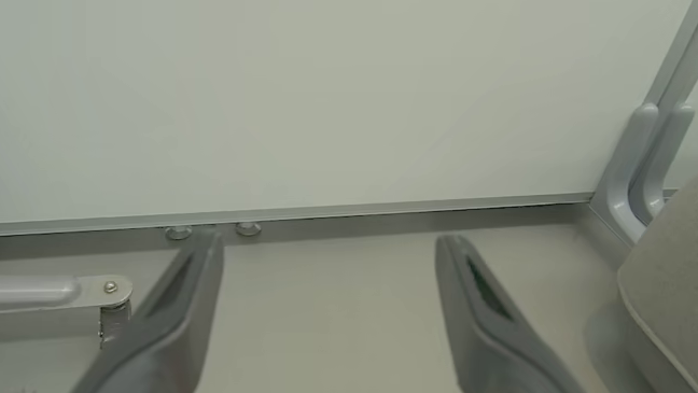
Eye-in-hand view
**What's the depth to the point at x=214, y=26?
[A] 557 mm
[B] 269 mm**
[A] 557 mm

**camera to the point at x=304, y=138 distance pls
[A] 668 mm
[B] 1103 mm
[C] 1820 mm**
[A] 668 mm

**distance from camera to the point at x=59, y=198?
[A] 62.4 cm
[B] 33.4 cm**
[A] 62.4 cm

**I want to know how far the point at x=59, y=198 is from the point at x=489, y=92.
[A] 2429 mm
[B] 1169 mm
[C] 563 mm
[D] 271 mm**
[C] 563 mm

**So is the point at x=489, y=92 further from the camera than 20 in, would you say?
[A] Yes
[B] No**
[A] Yes

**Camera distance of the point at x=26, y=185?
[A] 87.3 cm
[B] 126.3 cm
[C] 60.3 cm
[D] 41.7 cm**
[C] 60.3 cm

